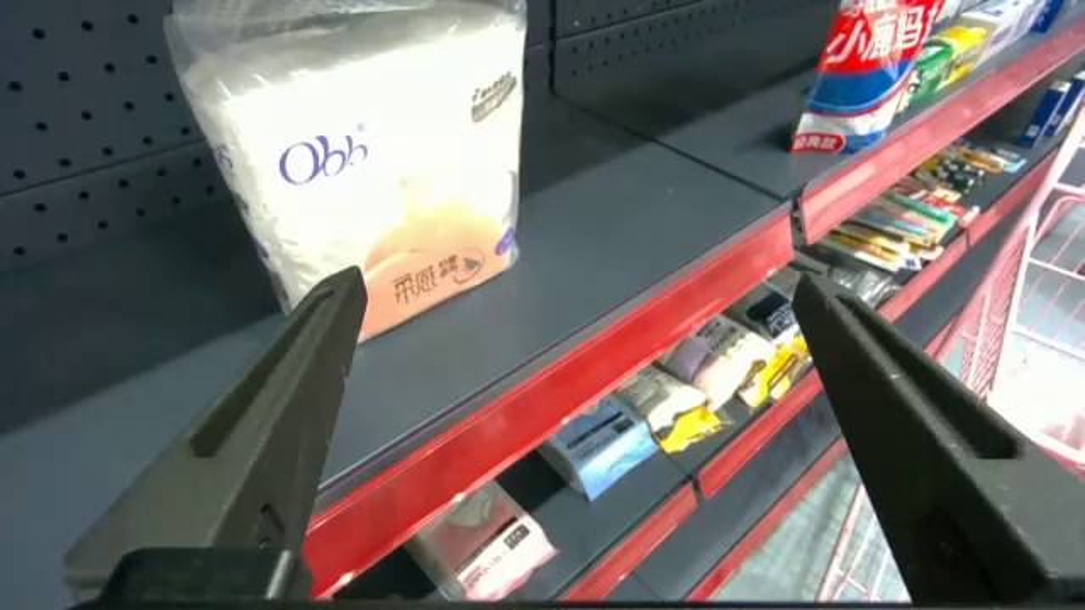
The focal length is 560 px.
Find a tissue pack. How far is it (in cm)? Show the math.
Location: (367, 161)
Edge pixels: (219, 169), (519, 169)
Size in the image = 519 - 219 = 300 px
Physical size ≈ 16.0 cm
Depth = focal length × physical size / size in the image = 560 × 16.0 / 300 = 29.9 cm
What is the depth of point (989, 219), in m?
1.173
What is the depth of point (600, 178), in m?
0.488
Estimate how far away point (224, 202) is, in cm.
46.5
